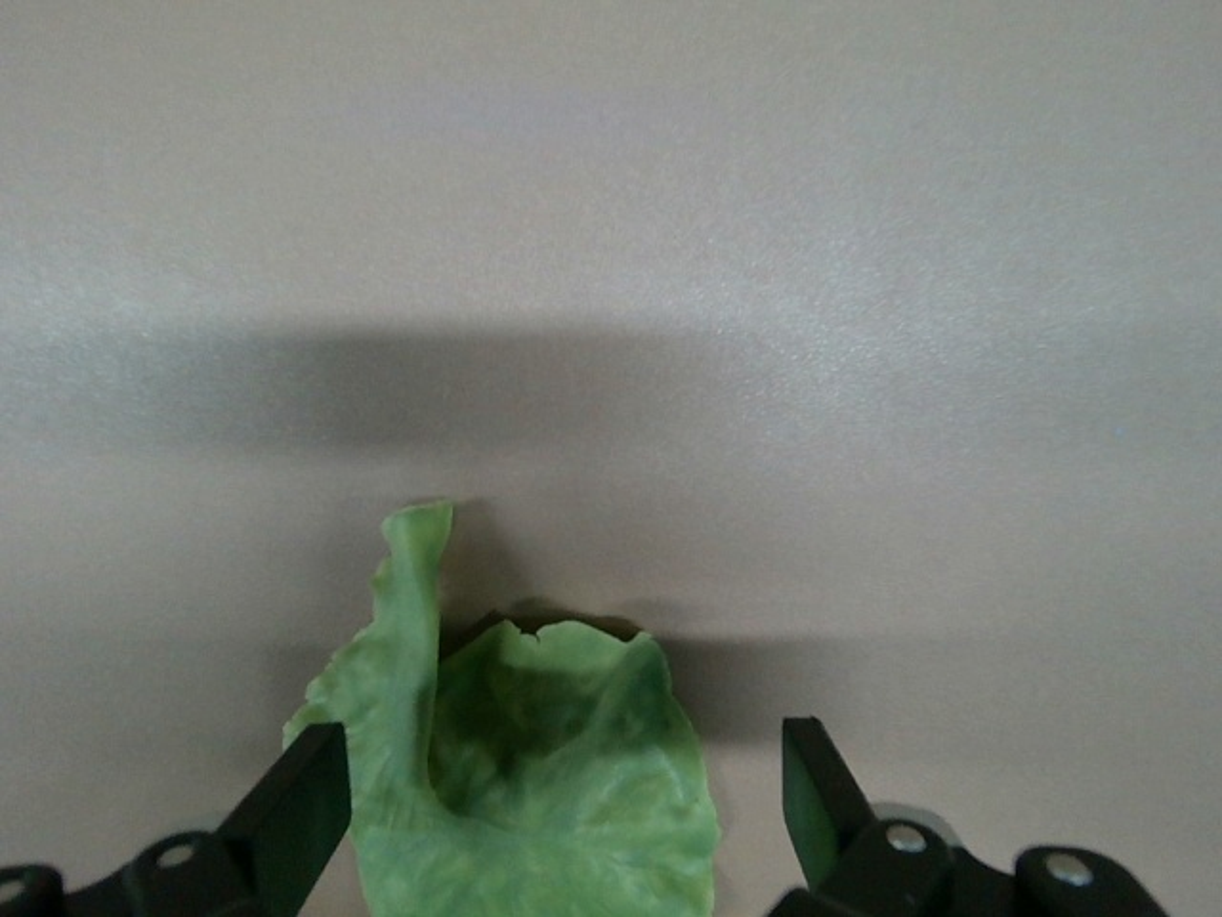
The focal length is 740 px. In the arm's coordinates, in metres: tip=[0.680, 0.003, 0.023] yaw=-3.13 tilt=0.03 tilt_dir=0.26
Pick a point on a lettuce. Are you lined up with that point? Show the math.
Lettuce: at (516, 784)
Spot straight below the gripper: (571, 700)
Offset right in the picture ~ -0.013 m
Offset up in the picture ~ -0.021 m
Picture right, in the arm's axes = (cos(yaw), sin(yaw)) = (cos(-3.13), sin(-3.13)) = (-1.000, -0.012)
Picture up, in the arm's axes = (-sin(yaw), cos(yaw)) = (0.012, -1.000)
Move = offset right * picture right + offset up * picture up = -0.013 * (-1.000, -0.012) + (-0.021) * (0.012, -1.000) = (0.013, 0.021) m
Target = tip + move = (0.680, 0.003) + (0.013, 0.021) = (0.693, 0.024) m
Length of the move = sqrt(0.013**2 + 0.021**2) = 0.025 m
Lined up (within 0.02 m)? 0.025 >= 0.02, so no
